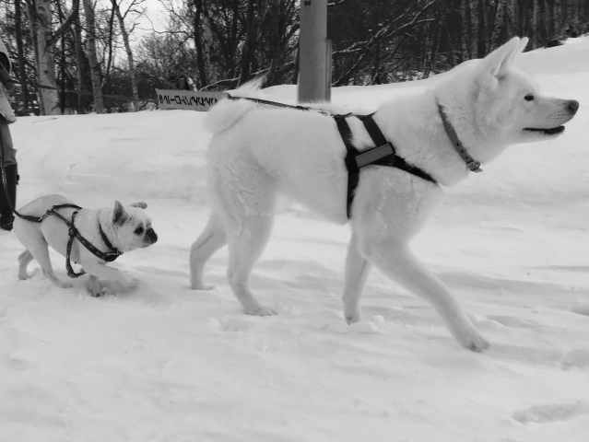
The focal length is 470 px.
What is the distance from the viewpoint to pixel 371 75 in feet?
60.6

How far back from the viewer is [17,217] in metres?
3.53

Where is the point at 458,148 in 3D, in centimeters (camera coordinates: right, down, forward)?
(83, -37, 239)

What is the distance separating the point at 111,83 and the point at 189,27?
9891 millimetres

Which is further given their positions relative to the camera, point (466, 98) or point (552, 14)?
point (552, 14)

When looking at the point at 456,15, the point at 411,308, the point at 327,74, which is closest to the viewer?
the point at 411,308

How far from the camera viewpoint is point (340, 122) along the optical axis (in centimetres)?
261

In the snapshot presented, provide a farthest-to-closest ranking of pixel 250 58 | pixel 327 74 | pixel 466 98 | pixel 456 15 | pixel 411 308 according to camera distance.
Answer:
1. pixel 456 15
2. pixel 250 58
3. pixel 327 74
4. pixel 411 308
5. pixel 466 98

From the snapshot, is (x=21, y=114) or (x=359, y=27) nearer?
(x=359, y=27)

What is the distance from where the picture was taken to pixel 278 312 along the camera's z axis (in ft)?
9.54

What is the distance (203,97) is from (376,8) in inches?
502

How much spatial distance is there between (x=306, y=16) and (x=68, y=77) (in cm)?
2041

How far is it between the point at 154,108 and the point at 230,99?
18.9 meters

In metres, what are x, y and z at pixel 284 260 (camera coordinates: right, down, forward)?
(-0.08, 0.32, 3.90)

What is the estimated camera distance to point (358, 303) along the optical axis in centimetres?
281

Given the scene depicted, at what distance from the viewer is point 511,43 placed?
227 centimetres

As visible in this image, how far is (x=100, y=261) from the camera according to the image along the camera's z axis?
3.33m

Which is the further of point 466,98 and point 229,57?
point 229,57

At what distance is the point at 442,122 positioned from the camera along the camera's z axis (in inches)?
95.0

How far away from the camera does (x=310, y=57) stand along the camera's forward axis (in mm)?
5547

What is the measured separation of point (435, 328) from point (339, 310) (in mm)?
605

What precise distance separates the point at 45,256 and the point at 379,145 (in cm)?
253

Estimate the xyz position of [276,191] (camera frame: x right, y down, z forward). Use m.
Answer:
(-0.11, -0.17, 2.85)
